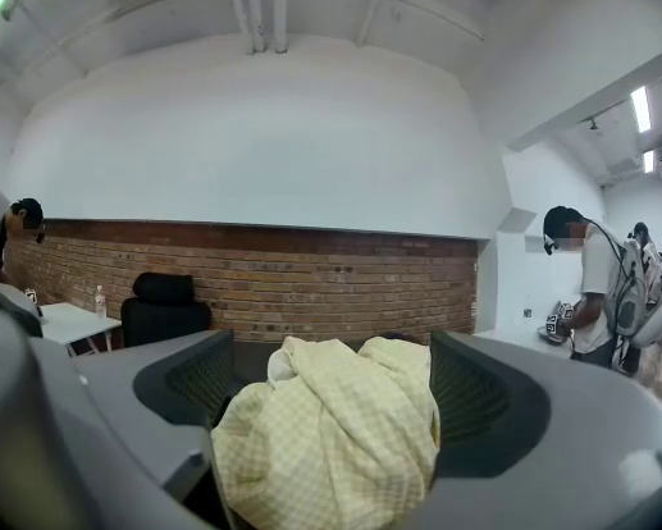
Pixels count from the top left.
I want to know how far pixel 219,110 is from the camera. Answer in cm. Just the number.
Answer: 87.4
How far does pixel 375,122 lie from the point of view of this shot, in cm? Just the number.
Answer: 102.8
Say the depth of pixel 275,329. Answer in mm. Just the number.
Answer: 1118
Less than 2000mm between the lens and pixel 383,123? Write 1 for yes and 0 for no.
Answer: 1
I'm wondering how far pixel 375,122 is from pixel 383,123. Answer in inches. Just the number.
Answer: 2.2
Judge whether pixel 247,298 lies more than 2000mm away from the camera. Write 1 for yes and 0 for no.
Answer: 0
